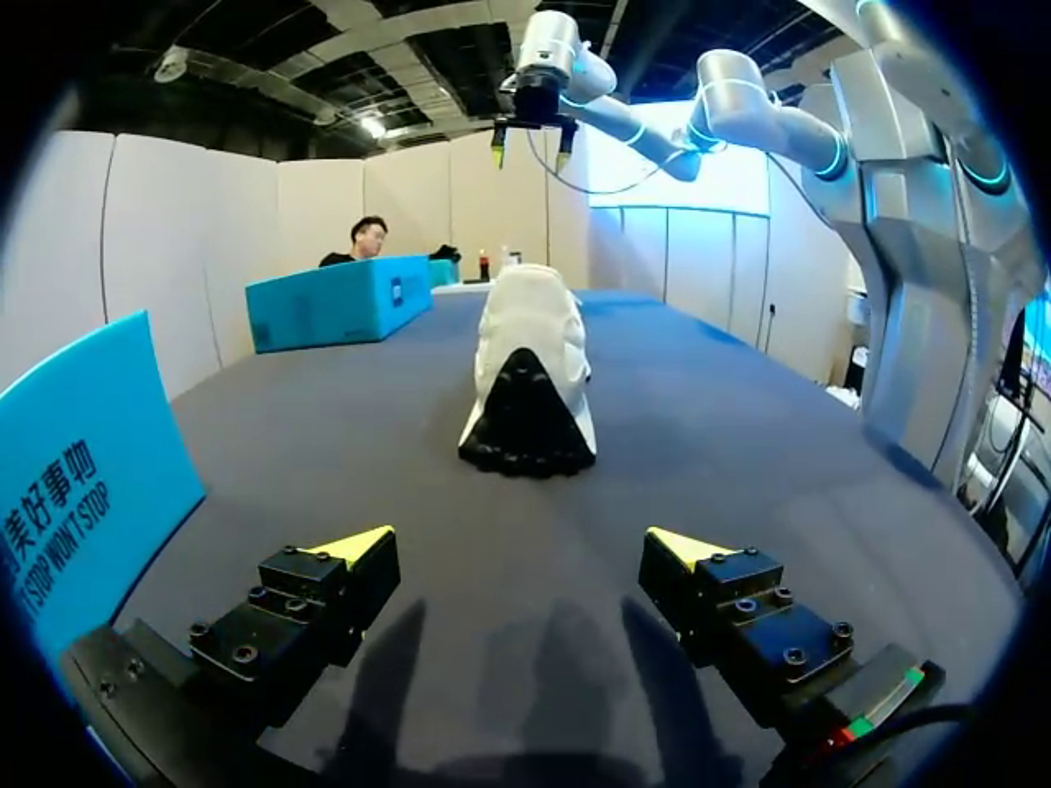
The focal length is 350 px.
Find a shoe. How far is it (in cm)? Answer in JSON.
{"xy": [531, 427], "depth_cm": 20.1}
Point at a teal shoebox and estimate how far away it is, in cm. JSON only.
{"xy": [348, 302], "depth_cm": 51.3}
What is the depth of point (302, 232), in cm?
205.0
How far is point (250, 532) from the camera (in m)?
0.149
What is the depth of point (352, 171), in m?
2.216
